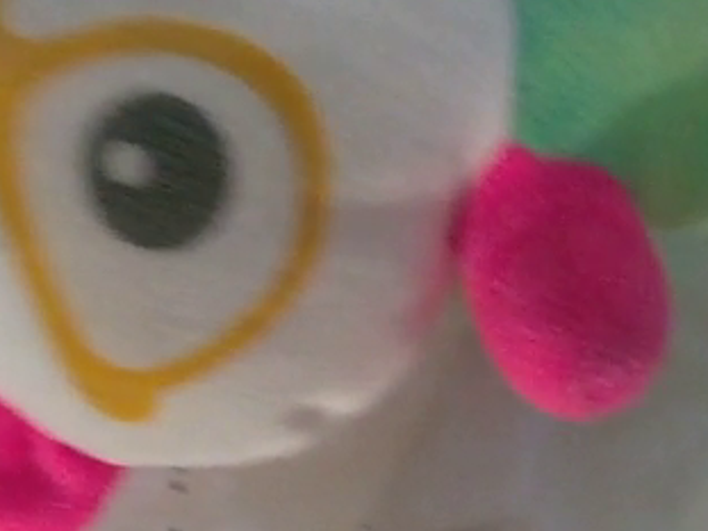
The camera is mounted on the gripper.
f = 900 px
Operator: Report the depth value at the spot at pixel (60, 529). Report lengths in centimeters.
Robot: The depth is 15.2cm.
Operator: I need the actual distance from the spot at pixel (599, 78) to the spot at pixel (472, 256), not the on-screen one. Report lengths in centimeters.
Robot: About 3.1cm, straight-line.
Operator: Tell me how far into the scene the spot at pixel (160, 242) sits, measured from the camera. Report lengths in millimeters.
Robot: Close to 121mm.
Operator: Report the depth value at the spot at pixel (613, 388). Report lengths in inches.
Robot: Somewhere near 4.9in.
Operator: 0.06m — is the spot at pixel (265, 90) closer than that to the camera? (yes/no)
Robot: No
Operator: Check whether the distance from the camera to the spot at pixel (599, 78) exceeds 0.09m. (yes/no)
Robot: Yes
